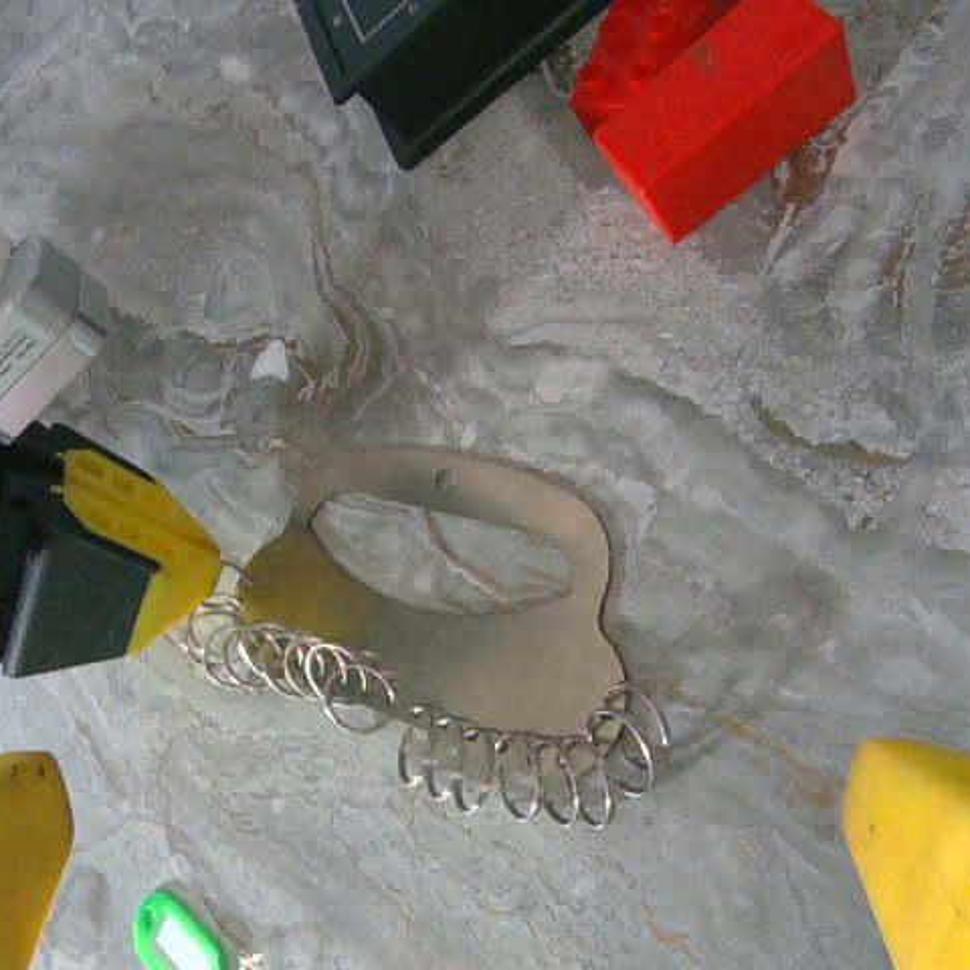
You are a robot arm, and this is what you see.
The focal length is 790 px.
If the jaws kept going straight ahead, would they pass within 5 cm of the red block at [762, 81]? (yes/no) No
I need the approach-axis distance from the fingertips to the red block at [762, 81]. In cm, please. 15.3
